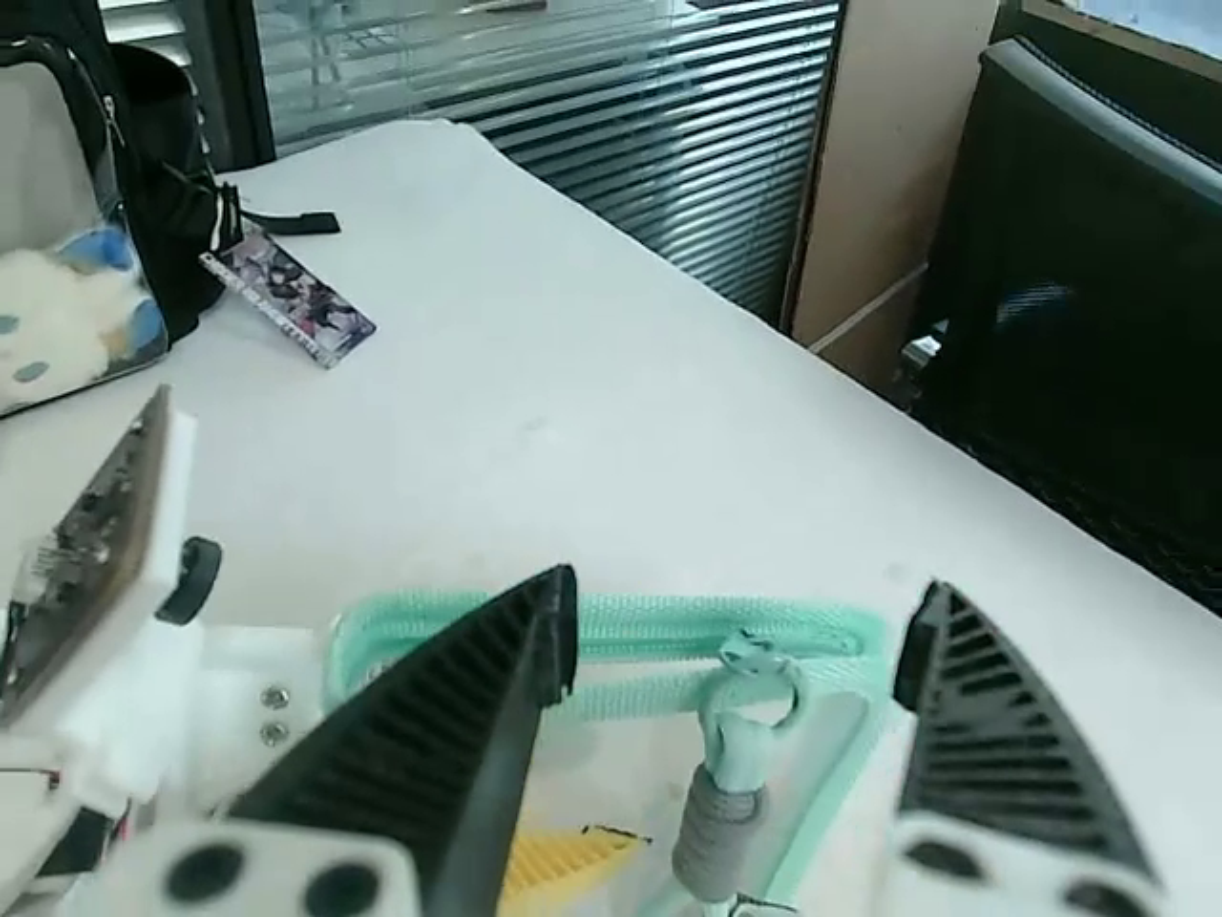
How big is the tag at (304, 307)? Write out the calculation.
Physical span ≈ 9.4 cm
Opposite edges: (232, 247), (353, 348)
Apparent span = √((353 - 232)² + (348 - 247)²) = 158 px
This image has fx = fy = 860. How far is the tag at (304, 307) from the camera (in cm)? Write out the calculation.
Distance = focal length × physical span / apparent span = 860 × 9.4 / 158 = 51.2 cm
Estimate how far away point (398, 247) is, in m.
0.645
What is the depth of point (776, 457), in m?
0.545
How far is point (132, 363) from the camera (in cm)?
49.0
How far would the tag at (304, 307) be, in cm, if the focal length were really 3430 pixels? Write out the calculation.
Distance = focal length × physical span / apparent span = 3430 × 9.4 / 158 = 204.1 cm
